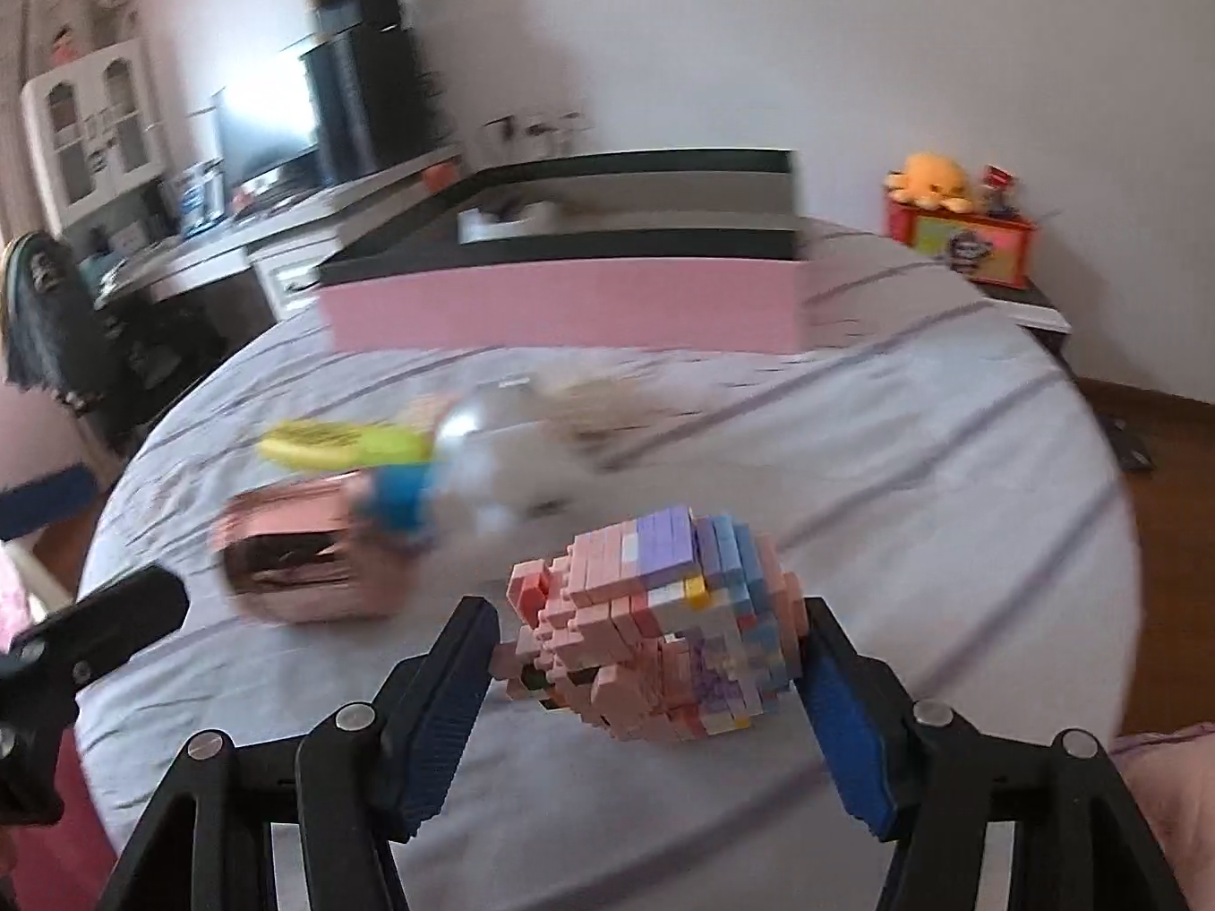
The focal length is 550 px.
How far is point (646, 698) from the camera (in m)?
0.090
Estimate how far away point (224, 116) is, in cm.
108.9
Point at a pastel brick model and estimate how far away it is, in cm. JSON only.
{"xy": [666, 624], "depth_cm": 8.7}
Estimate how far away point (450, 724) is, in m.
0.081
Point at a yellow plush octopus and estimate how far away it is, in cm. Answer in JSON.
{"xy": [935, 184], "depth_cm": 91.5}
